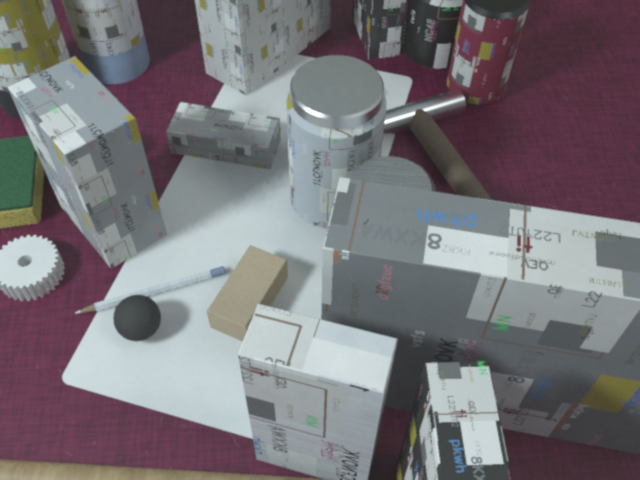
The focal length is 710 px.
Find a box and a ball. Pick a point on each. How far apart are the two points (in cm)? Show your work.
Box: at (314, 392), depth ≈ 42.7 cm
Ball: at (137, 318), depth ≈ 59.0 cm
Offset across the image ≈ 15.0 cm
Depth offset = 59.0 - 42.7 = 16.3 cm
Straight-line distance = sqrt(offset across the image^2 + depth offset^2) = sqrt(15.0^2 + 16.3^2) = 22.2 cm
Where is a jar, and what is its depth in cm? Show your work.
Location: (331, 129)
Edge pixels: (288, 142), (382, 142)
Apparent size = 382 - 288 = 94 px
Actual size ≈ 8.2 cm
Depth = focal length * actual size / apparent size = 710 * 8.2 / 94 = 61.9 cm
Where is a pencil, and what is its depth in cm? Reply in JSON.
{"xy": [157, 289], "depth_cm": 64.2}
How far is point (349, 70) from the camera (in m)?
0.606
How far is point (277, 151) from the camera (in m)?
0.754
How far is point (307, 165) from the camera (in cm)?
62.4
